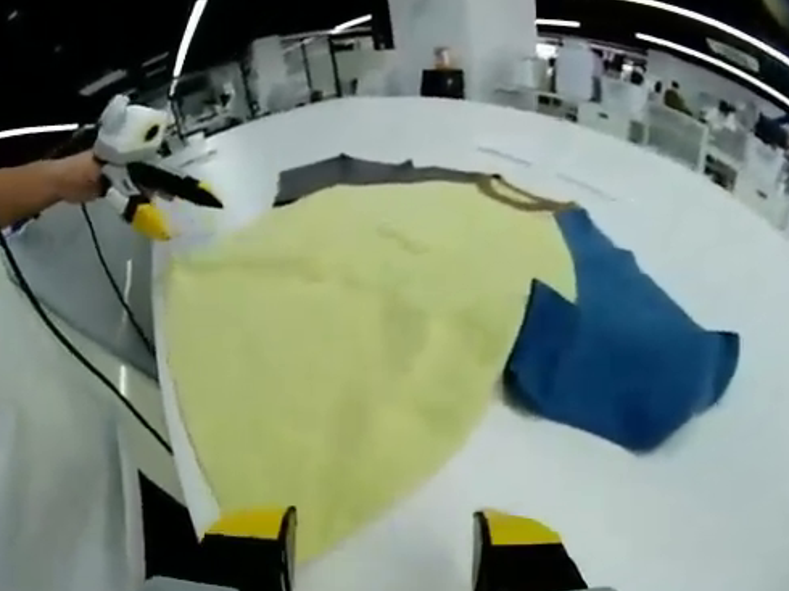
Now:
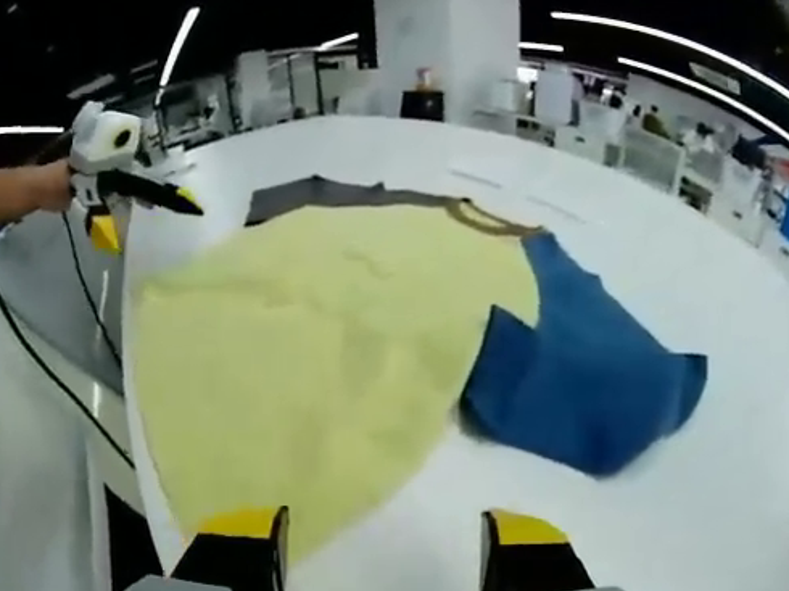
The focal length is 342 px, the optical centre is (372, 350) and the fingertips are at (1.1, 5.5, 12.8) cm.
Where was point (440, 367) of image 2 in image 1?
[482, 343]
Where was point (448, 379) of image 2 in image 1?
[490, 354]
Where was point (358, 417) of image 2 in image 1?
[400, 393]
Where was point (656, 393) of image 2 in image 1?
[691, 370]
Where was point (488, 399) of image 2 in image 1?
[531, 373]
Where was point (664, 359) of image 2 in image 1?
[698, 336]
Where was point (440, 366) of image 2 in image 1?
[482, 341]
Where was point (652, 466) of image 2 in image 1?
[687, 444]
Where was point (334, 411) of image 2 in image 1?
[374, 386]
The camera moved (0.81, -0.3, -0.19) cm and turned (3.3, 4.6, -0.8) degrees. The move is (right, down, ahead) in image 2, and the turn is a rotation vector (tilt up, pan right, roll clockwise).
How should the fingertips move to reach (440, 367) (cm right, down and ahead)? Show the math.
In image 1: (482, 343)
Lens distortion: too large to triangulate
Depth by eye ≈ 20.3 cm
Right of the camera = (x - centre x) * depth / focal length = (440 - 372) * 20.3 / 342 = 4.0 cm
Down from the camera = (y - centre y) * depth / focal length = (367 - 350) * 20.3 / 342 = 1.0 cm
Offset = (right, down, depth) - fingertips = (4.0, 1.0, 20.3) - (1.1, 5.5, 12.8) = (2.9, -4.5, 7.5) cm
Between the fingers? no
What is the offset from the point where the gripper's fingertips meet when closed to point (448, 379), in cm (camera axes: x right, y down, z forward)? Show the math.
In image 1: (490, 354)
Lens distortion: too large to triangulate
Depth by eye ≈ 19.6 cm
Right of the camera = (x - centre x) * depth / focal length = (448 - 372) * 19.6 / 342 = 4.4 cm
Down from the camera = (y - centre y) * depth / focal length = (379 - 350) * 19.6 / 342 = 1.7 cm
Offset = (right, down, depth) - fingertips = (4.4, 1.7, 19.6) - (1.1, 5.5, 12.8) = (3.3, -3.8, 6.8) cm
Between the fingers? no
